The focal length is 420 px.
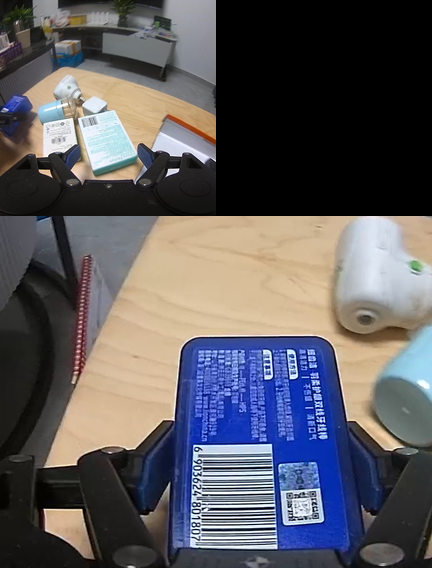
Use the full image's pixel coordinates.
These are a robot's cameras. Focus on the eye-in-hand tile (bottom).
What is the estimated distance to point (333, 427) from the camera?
12.5 cm

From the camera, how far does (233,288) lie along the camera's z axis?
9.58 inches

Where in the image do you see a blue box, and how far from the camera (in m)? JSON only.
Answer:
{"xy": [258, 433], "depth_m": 0.126}

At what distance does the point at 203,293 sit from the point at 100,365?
7.5 centimetres

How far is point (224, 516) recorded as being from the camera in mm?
114

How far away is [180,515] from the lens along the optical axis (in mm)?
116

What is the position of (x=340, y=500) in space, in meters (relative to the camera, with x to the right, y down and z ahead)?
(0.035, 0.031, 0.114)

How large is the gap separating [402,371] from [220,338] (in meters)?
0.075

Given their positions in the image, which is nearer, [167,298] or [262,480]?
[262,480]

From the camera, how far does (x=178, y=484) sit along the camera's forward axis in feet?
0.396

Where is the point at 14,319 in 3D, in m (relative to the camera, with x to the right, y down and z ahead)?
(-0.380, -0.123, 0.717)

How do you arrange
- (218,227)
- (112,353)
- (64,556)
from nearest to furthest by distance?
1. (64,556)
2. (112,353)
3. (218,227)

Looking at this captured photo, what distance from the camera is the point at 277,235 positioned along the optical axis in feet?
0.918

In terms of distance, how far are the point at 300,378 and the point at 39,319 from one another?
2.194 ft

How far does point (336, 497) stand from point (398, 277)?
5.03 inches

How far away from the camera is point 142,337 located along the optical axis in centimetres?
21.7

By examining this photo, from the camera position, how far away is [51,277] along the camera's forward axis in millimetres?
762

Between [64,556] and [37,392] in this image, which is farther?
[37,392]
